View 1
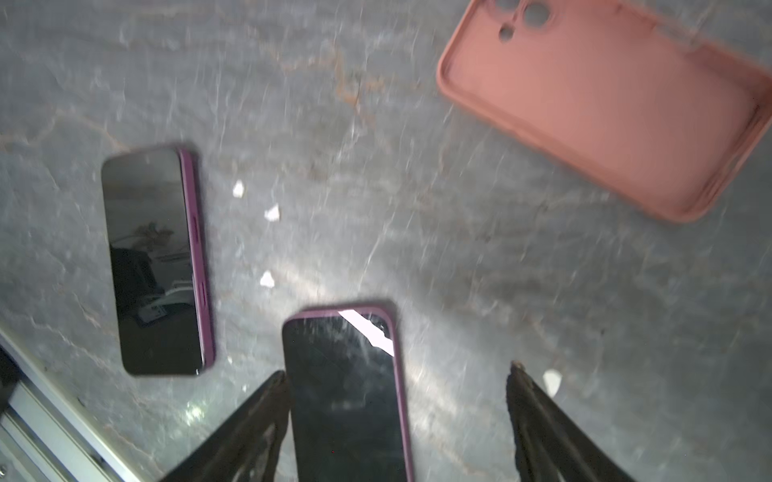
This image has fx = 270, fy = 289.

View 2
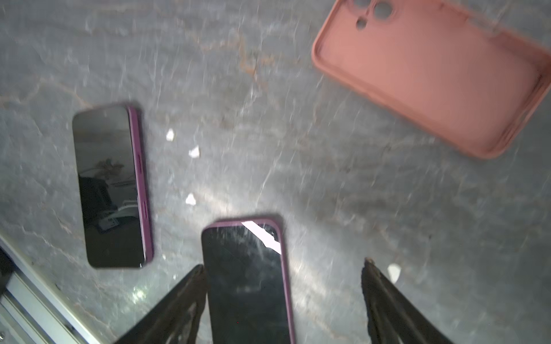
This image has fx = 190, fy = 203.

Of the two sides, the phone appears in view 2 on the left.
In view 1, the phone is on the left.
